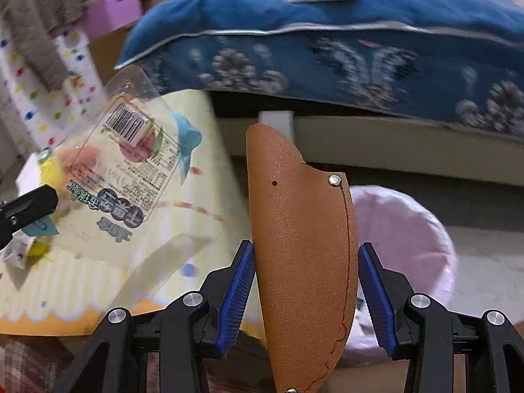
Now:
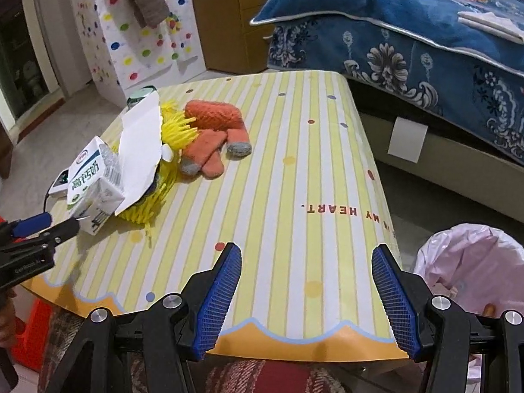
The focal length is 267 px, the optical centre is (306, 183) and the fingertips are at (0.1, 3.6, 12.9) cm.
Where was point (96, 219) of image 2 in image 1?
[20, 252]
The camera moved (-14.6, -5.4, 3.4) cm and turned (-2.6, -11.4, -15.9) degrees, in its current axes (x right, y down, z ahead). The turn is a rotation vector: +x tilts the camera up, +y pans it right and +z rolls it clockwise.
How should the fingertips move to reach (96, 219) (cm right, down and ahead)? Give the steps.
In image 1: (20, 252)
Lens distortion: too large to triangulate
Depth ≈ 21.3 cm
Right of the camera ≈ -21.9 cm
Down from the camera ≈ 3.8 cm
Offset = (right, down, depth) - fingertips = (-21.9, 3.8, 21.3) - (0.1, 3.6, 12.9) = (-22.0, 0.2, 8.4) cm
Would closing now pinch that exact spot? no
